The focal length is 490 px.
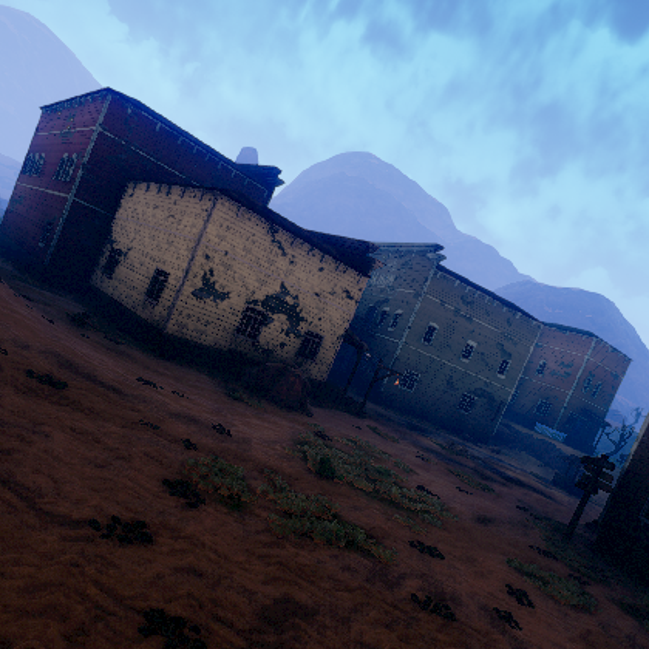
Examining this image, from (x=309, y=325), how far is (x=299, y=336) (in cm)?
81

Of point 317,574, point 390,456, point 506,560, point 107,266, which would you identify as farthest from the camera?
point 107,266

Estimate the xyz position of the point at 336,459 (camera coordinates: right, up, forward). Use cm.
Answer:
(31, -407, 1467)

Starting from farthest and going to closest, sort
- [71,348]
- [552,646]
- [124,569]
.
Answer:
[71,348] > [552,646] > [124,569]

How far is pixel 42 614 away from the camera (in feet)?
14.4

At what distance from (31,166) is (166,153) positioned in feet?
44.1

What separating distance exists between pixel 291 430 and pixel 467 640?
33.2 feet

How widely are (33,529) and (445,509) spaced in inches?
478

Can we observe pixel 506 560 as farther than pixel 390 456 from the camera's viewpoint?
No

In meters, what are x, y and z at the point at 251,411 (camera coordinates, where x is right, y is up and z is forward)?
(-2.61, -3.09, 17.04)

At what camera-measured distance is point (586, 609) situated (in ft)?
36.4

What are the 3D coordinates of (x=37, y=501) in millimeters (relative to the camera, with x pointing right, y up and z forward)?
(-3779, -2332, 6128)

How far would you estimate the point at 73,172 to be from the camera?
27.5 metres

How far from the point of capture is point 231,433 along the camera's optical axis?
13116mm

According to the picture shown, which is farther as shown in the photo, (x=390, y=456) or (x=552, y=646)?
(x=390, y=456)

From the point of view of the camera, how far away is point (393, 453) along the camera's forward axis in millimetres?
20531

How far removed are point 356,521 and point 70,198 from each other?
24413 mm

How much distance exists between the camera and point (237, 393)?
740 inches

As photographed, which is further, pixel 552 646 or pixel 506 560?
pixel 506 560

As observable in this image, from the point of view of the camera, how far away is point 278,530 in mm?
8250

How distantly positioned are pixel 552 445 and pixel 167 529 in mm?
45424

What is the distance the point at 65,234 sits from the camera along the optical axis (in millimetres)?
26858

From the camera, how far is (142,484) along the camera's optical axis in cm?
790
